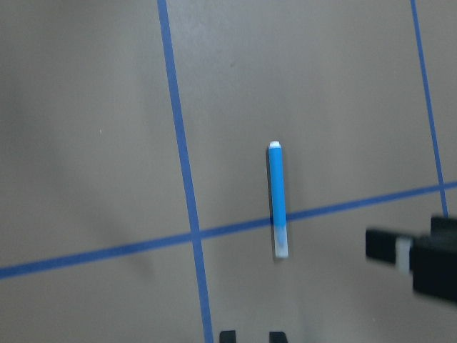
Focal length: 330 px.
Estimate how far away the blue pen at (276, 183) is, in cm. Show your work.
True size ≈ 14.1 cm
Endpoints: (274, 141), (281, 257)
Apparent size = √((281 − 274)² + (257 − 141)²) = 116 px
Distance from the camera = focal length × true size / apparent size = 330 × 14.1 / 116 = 40.1 cm
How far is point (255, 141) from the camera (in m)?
0.403
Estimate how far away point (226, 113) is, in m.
0.391
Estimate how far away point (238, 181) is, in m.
0.391
